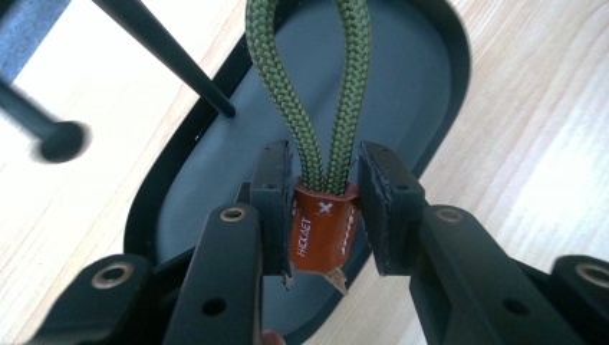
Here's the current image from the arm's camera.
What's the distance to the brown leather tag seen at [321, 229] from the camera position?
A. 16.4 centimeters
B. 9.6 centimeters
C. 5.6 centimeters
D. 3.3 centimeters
B
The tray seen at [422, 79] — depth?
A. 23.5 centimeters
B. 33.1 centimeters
A
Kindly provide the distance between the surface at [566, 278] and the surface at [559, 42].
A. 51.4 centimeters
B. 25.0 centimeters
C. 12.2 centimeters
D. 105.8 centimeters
B
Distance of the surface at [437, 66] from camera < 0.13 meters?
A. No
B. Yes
A
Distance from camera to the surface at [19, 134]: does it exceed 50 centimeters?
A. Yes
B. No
B
